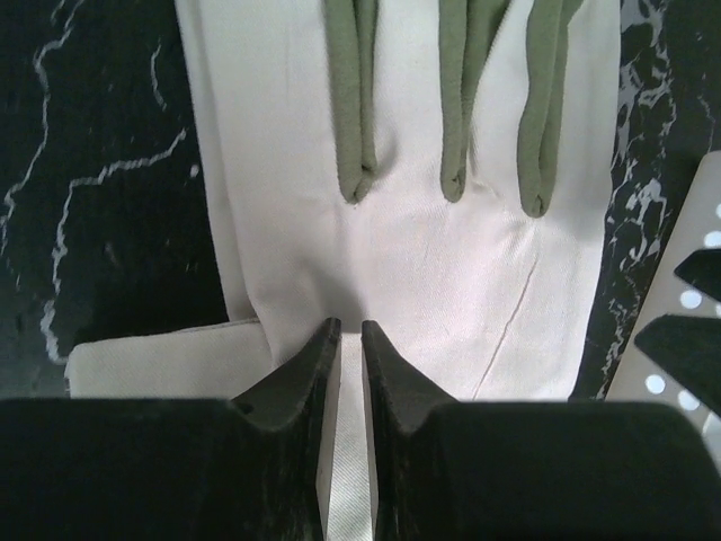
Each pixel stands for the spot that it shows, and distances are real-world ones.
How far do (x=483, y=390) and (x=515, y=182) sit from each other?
0.09 meters

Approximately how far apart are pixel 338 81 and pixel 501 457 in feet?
0.37

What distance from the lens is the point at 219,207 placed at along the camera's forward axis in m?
0.13

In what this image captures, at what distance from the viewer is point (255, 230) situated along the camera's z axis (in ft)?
0.42

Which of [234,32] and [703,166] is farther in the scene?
[703,166]

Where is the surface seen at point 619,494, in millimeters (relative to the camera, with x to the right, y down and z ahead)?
(18, 15, 30)

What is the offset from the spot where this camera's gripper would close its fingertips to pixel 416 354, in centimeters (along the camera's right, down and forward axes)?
(2.4, 1.1, 1.4)

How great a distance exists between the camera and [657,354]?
12.2 cm

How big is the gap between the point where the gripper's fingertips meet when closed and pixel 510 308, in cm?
6.6

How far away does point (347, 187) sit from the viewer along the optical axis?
131 mm

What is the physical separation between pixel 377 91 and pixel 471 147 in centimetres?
3.7

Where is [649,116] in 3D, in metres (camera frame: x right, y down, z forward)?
(0.137, -0.073, 0.200)

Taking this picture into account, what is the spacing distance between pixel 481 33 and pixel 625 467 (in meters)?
0.14

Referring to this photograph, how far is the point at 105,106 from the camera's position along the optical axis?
0.11 metres

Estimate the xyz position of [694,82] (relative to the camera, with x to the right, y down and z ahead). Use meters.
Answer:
(0.163, -0.091, 0.208)

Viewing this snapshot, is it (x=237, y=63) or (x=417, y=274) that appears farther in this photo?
(x=417, y=274)

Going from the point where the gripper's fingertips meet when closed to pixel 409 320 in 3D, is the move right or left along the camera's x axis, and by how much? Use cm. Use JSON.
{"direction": "right", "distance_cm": 2.1}

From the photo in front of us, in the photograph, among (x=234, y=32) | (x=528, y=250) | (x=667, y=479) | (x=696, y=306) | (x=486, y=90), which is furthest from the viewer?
(x=696, y=306)

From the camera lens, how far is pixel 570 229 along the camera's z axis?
0.548ft

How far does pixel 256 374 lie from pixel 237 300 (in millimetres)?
23

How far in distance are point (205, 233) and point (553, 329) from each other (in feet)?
0.46

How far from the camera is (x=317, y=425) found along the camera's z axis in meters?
0.08

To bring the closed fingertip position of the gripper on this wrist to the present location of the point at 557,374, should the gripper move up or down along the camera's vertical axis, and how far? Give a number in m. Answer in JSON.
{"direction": "down", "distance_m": 0.025}

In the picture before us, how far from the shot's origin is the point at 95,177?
117mm

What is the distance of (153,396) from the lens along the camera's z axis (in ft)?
0.40

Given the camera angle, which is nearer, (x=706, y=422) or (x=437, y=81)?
(x=437, y=81)

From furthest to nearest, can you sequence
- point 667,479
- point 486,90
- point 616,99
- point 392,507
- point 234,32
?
point 616,99 → point 486,90 → point 234,32 → point 392,507 → point 667,479
